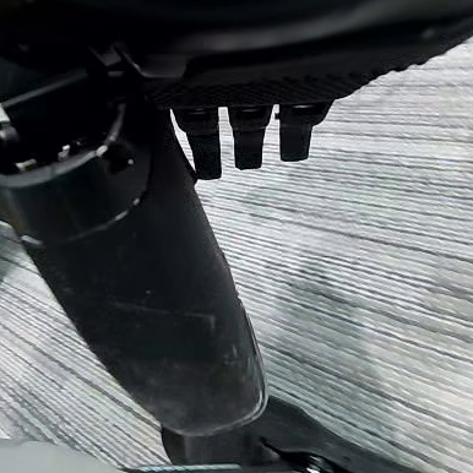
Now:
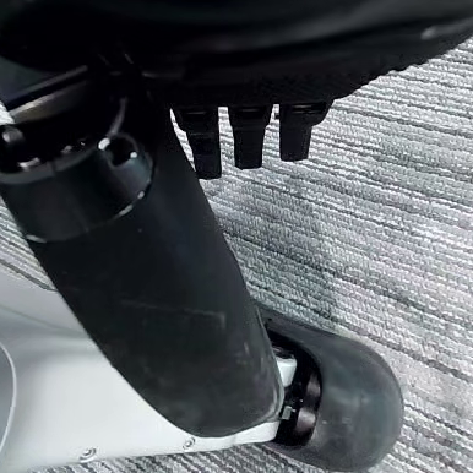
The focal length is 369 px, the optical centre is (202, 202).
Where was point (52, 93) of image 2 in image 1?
on the gripper
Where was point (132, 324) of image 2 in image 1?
on the gripper
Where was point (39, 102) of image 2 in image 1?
on the gripper
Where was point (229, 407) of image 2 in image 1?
on the gripper
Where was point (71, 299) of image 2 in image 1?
on the gripper
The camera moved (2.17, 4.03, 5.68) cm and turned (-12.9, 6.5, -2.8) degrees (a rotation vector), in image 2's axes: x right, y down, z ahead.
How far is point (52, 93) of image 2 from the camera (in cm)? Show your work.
Match in image 1: it moves with the camera, so can't triangulate
Depth ≈ 6.0 cm
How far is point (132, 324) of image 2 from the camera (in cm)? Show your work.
Match in image 1: it moves with the camera, so can't triangulate
Depth ≈ 7.5 cm
